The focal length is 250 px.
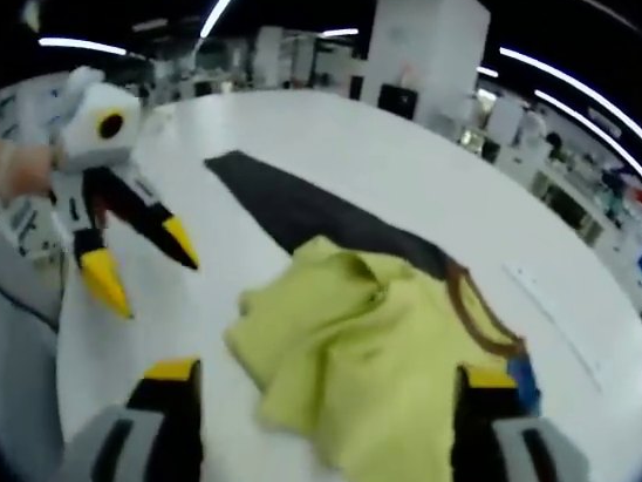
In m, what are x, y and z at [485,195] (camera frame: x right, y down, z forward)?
(0.421, -0.121, 0.522)

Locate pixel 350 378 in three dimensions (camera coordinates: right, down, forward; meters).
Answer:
(0.020, 0.093, 0.148)

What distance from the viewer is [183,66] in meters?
3.416

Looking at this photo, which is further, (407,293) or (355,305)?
(355,305)

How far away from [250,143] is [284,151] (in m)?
0.102

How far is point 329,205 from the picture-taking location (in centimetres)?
35.8

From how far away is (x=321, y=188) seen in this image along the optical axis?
0.399 meters

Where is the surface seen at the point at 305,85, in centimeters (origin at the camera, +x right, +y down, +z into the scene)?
(-38.4, -372.6, 501.1)

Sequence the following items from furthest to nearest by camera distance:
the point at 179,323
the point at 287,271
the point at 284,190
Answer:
the point at 284,190 > the point at 287,271 > the point at 179,323

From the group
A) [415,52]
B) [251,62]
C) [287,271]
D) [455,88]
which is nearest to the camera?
[287,271]

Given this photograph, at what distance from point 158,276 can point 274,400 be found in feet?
0.601

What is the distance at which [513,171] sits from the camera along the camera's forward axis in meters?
1.584

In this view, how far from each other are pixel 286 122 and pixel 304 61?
18.134ft

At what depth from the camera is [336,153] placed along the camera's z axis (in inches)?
21.57

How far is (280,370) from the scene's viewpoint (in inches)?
5.95

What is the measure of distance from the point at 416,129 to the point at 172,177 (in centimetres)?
99.3

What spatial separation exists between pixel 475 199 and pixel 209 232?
1.765 ft

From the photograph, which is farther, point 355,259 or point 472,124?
point 472,124

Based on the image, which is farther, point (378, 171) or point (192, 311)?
point (378, 171)

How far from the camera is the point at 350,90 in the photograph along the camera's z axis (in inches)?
111.76

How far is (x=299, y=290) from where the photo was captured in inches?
8.47

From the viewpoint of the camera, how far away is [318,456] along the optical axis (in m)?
0.123

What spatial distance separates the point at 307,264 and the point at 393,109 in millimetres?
2503
